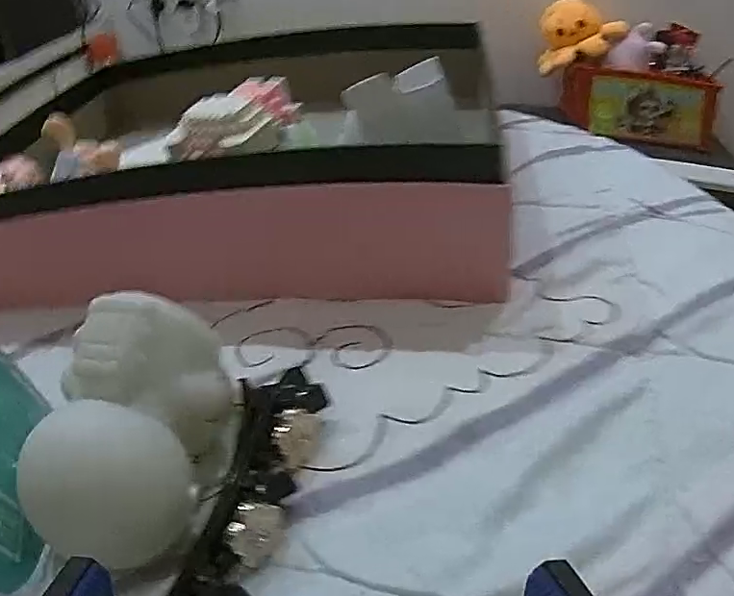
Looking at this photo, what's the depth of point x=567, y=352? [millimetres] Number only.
173
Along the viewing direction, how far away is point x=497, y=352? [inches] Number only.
7.0
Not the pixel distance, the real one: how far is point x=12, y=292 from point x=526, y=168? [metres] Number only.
0.244
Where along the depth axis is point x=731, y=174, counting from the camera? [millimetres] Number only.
985
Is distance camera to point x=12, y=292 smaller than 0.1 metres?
no
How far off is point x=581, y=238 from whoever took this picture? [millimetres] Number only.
226
